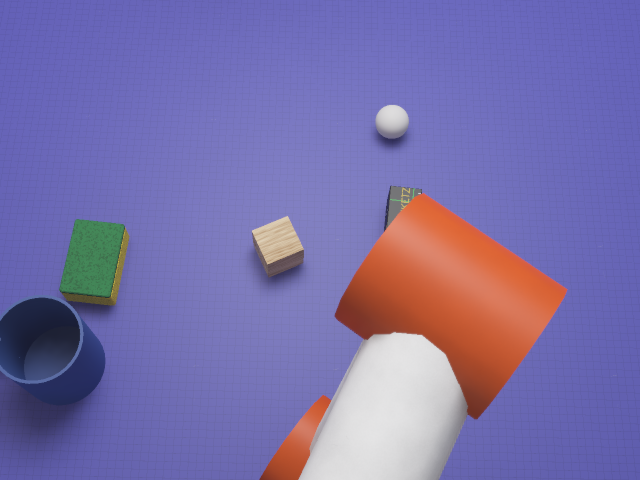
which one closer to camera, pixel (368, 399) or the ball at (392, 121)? Pixel (368, 399).
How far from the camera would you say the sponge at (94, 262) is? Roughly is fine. About 0.96 m.
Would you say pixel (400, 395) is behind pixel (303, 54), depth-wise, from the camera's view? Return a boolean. False
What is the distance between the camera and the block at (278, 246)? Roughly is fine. About 0.96 m.
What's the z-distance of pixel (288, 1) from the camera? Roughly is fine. About 1.13 m.
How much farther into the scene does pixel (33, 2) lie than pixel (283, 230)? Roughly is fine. About 0.15 m.
